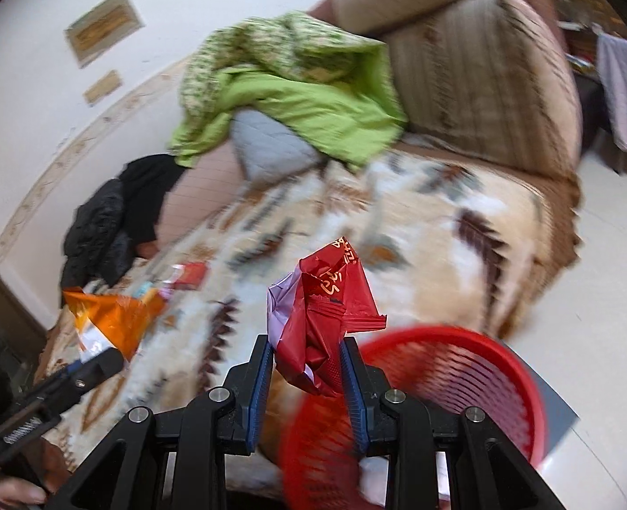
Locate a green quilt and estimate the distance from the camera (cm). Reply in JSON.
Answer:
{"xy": [290, 83], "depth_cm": 66.2}

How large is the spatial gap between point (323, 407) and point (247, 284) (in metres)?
0.24

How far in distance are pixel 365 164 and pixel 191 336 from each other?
492 millimetres

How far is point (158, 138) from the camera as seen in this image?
0.92 meters

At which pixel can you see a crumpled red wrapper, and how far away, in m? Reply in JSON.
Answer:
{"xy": [326, 316], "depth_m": 0.116}

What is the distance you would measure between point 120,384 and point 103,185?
79.9cm

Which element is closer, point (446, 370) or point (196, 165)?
point (446, 370)

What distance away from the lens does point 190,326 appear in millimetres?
387

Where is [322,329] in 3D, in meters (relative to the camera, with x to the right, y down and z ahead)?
(0.004, 0.032, 0.112)

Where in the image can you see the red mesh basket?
(463, 392)

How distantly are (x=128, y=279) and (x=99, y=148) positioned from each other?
631 millimetres

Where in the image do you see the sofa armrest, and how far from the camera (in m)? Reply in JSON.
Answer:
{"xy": [486, 78], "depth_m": 0.320}

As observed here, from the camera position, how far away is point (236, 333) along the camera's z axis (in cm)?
33.1

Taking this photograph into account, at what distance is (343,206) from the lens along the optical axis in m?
0.47

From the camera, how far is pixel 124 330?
15.1 centimetres

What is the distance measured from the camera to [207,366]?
0.30m

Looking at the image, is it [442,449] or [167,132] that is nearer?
[442,449]

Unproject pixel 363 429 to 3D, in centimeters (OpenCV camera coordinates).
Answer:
(1.5, 5.0, 6.5)

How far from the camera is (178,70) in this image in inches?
32.63

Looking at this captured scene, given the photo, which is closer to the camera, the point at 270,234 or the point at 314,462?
the point at 314,462

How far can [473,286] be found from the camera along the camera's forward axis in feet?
0.89
